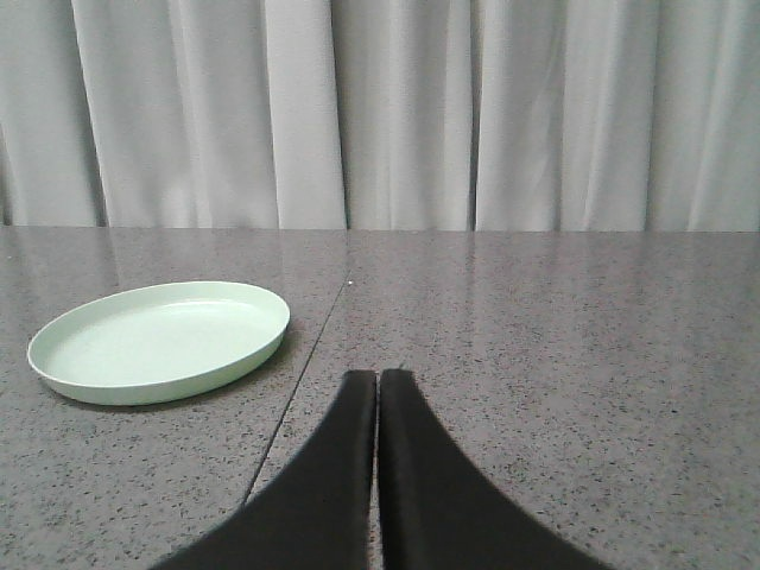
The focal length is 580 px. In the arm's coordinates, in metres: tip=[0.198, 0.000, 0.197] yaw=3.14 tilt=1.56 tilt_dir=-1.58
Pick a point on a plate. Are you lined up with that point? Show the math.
Plate: pixel (172, 341)
Going straight down, the gripper lands: below the picture
Gap right in the picture ~ -0.161 m
Gap up in the picture ~ 0.307 m
Picture right, in the arm's axes = (cos(yaw), sin(yaw)) = (cos(3.14), sin(3.14)) = (-1.000, 0.002)
Picture up, in the arm's axes = (-sin(yaw), cos(yaw)) = (-0.002, -1.000)
Move = gap right * picture right + gap up * picture up = -0.161 * (-1.000, 0.002) + 0.307 * (-0.002, -1.000) = (0.160, -0.307) m
Goal = tip + move = (0.198, 0.000) + (0.160, -0.307) = (0.358, -0.307) m
Length of the move = sqrt(0.160**2 + (-0.307)**2) = 0.346 m
Lined up (within 0.02 m)? 0.346 >= 0.02, so no
